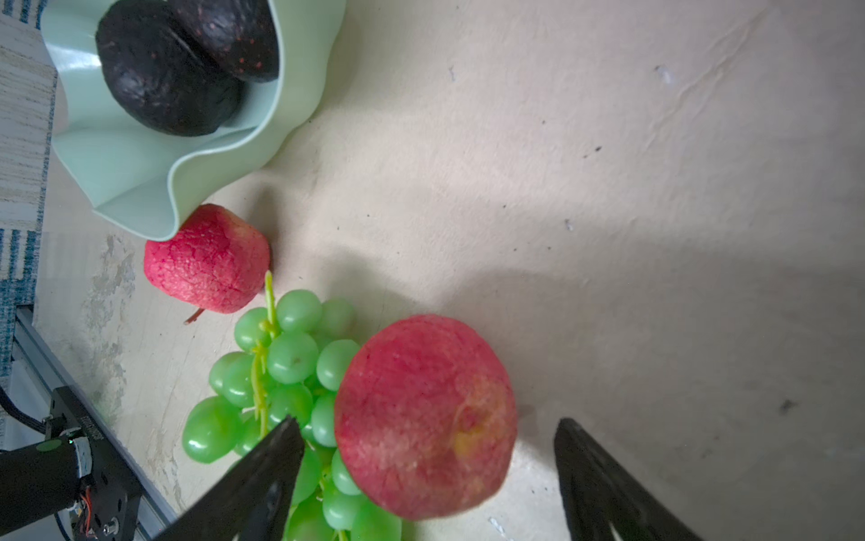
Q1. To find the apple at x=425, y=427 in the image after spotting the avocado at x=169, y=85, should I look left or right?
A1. right

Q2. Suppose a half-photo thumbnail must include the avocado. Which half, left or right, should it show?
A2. left

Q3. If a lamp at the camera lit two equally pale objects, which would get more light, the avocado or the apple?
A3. the apple

